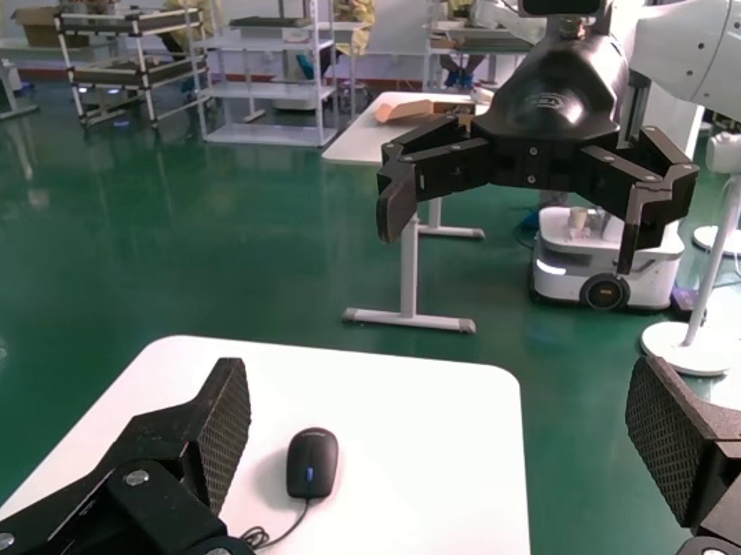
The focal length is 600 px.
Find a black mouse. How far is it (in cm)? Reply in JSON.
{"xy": [310, 464], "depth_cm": 71.1}
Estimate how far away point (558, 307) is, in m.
2.91
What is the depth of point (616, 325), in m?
2.78
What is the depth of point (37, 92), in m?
5.74
